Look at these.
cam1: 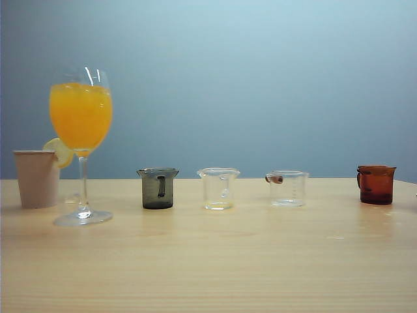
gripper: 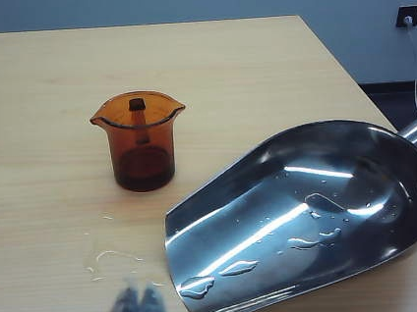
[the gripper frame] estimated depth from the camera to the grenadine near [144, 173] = 34 cm.
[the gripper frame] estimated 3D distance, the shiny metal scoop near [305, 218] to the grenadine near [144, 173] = 12 cm.
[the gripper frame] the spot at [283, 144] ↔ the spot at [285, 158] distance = 1 cm.
